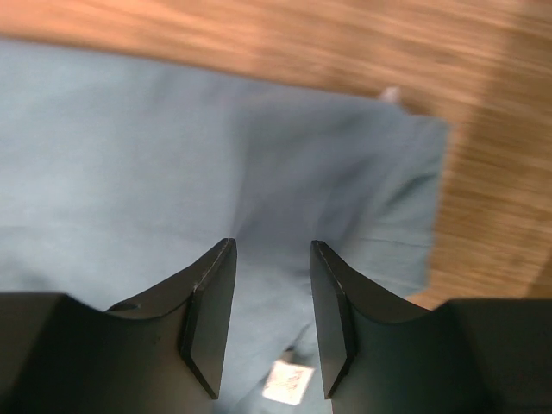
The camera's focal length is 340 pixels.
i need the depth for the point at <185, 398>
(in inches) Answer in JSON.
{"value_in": 3.0}
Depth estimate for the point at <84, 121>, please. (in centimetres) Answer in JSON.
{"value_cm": 15.4}
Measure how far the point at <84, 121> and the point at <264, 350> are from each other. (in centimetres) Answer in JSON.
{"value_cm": 14.9}
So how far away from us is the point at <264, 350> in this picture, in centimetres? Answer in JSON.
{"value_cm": 18.8}
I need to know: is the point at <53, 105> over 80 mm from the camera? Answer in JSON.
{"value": true}
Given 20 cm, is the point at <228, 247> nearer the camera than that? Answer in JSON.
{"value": true}
